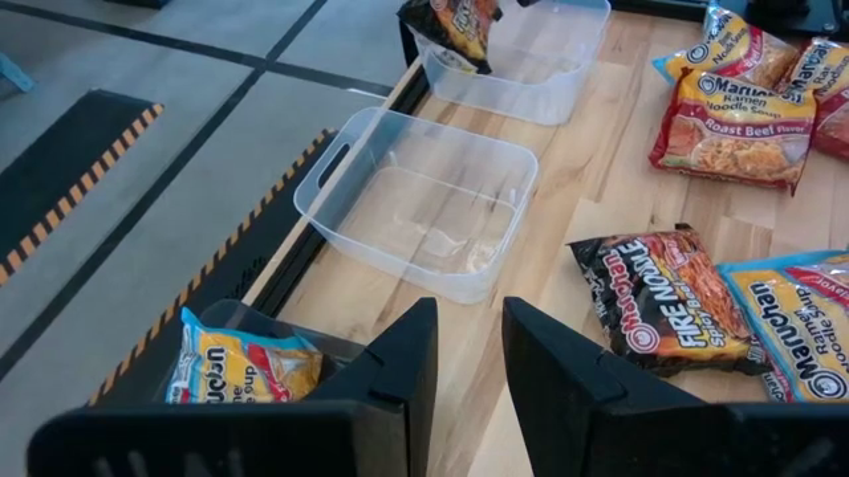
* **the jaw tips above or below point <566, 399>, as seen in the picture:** above
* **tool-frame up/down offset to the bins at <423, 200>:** down 2.5 inches
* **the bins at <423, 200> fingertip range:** 14.8 inches
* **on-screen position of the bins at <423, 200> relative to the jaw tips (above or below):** above
